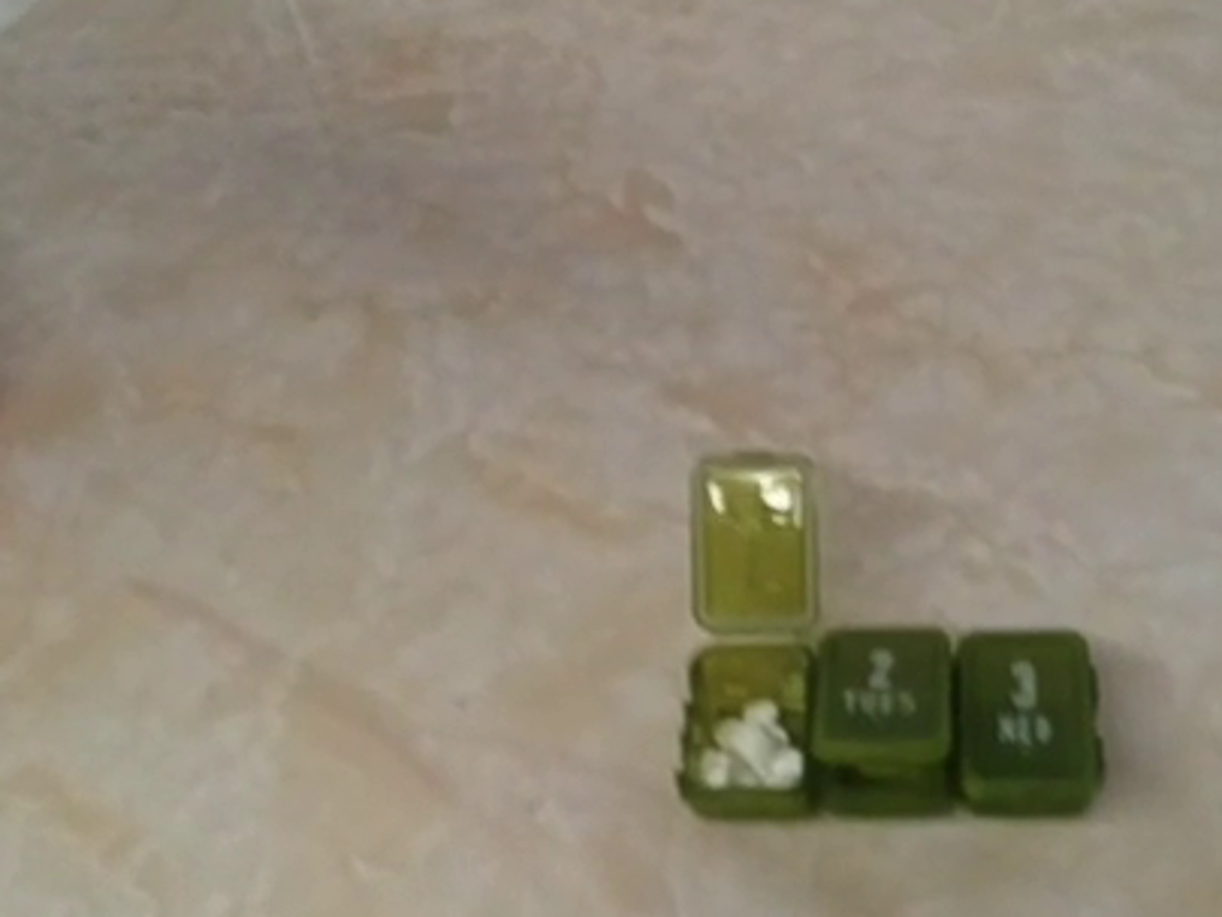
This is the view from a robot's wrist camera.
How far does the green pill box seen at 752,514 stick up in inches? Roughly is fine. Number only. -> 2
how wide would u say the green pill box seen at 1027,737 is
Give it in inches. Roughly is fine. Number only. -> 1
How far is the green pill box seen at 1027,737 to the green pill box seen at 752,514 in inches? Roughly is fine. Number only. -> 3
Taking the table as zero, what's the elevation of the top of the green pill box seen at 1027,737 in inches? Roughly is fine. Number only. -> 1
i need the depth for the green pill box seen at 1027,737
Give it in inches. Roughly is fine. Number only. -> 12
